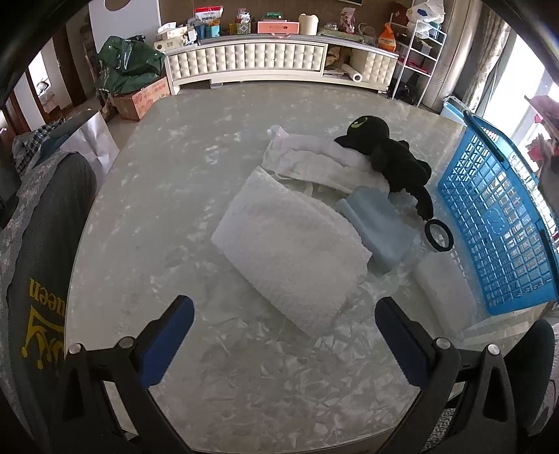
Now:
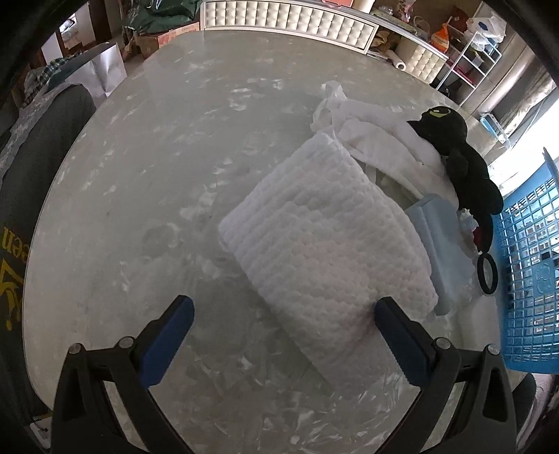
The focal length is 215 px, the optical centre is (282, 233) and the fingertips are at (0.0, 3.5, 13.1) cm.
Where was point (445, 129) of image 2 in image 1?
[364, 134]
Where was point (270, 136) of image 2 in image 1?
[236, 178]
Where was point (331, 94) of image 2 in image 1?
[275, 135]
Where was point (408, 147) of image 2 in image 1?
[335, 159]
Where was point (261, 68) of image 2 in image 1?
[224, 126]
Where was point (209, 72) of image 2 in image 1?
[186, 137]
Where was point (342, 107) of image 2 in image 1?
[283, 144]
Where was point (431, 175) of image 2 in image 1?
[358, 173]
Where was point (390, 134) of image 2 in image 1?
[319, 154]
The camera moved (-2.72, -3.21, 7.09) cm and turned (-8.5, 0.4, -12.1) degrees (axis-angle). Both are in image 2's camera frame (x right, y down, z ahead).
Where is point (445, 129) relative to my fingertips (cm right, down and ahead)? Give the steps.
Match in image 1: (364, 134)
Lens distortion: too large to triangulate
Depth by eye ~ 14.0 cm
Right of the camera ~ 15.3 cm
Down from the camera ~ -9.9 cm
From the fingertips = (right, down, depth) - fingertips = (15.3, -9.9, 14.0) - (0.0, 3.5, 13.1) = (15.3, -13.4, 0.9) cm
Would the fingertips close on that exact spot? no
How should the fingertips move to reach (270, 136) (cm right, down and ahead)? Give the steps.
Match in image 1: (236, 178)
Lens distortion: small
With the camera's turn undone = (236, 178) rotated by (8.5, -0.4, 12.1) degrees = (249, 133)
Shift in x = 249 - 270 = -21 px
Pixels from centre = 249 - 282 = -33 px
Depth = (focal length * move right - pixels from centre * move ahead) / shift = (215 * (-2.72) - (-33) * 7.09) / (-21) = (-584.8 - (-233.97)) / (-21) = -350.83 / (-21) = 16.7 cm
Right of the camera ~ -1.0 cm
Down from the camera ~ -8.1 cm
From the fingertips = (right, down, depth) - fingertips = (-1.0, -8.1, 16.7) - (0.0, 3.5, 13.1) = (-1.0, -11.6, 3.6) cm
Would the fingertips close on that exact spot? no
